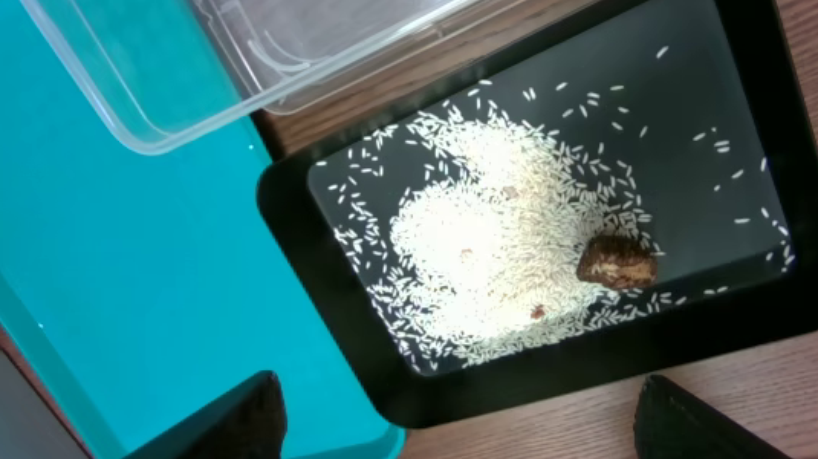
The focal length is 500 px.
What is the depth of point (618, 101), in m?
0.260
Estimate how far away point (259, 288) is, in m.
0.351
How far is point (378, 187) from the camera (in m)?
0.305
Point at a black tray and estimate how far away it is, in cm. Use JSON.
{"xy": [701, 5], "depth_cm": 23.7}
